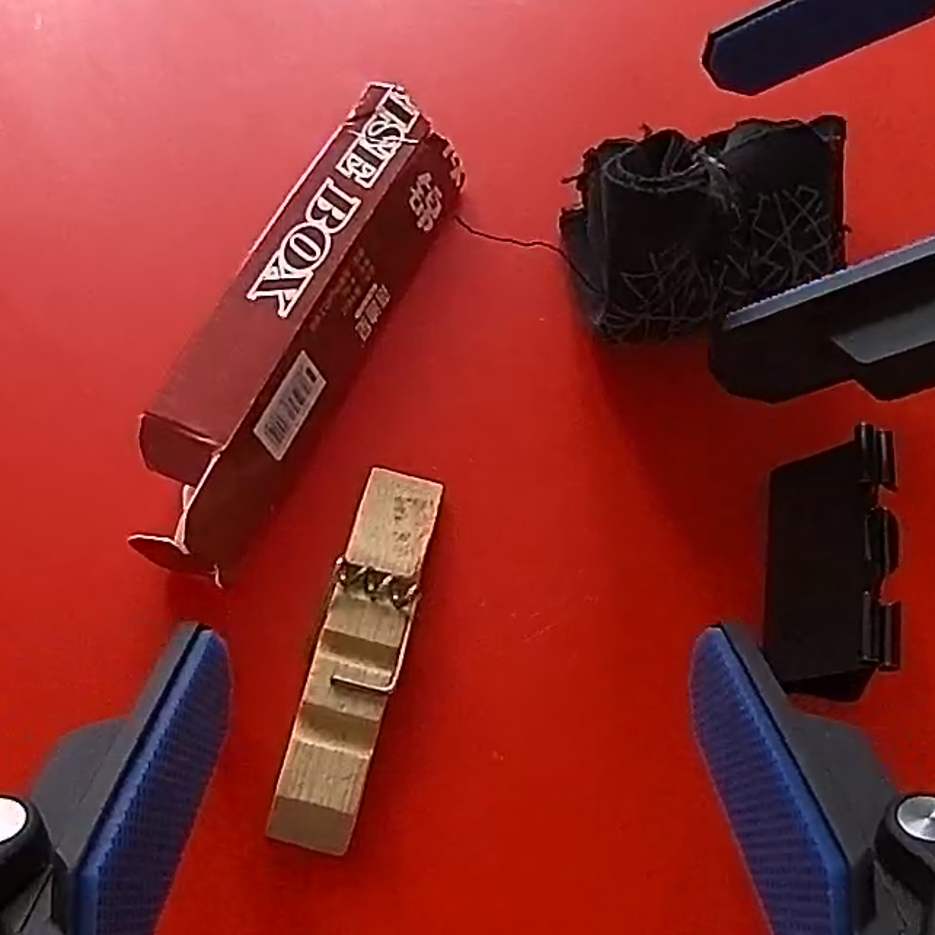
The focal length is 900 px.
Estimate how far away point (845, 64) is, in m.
0.219
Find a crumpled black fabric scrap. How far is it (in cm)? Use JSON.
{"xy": [699, 222], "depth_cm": 13.7}
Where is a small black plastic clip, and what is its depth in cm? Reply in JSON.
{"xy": [829, 580], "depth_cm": 13.0}
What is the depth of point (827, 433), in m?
0.162
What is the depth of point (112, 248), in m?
0.157
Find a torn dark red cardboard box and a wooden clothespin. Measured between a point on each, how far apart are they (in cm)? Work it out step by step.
Torn dark red cardboard box: at (297, 332), depth ≈ 13.8 cm
Wooden clothespin: at (360, 667), depth ≈ 12.4 cm
Difference across the image ≈ 5.0 cm
Depth difference = 13.8 - 12.4 = 1.4 cm
Straight-line distance = √(difference across the image² + depth difference²) = √(5.0² + 1.4²) = 5.2 cm
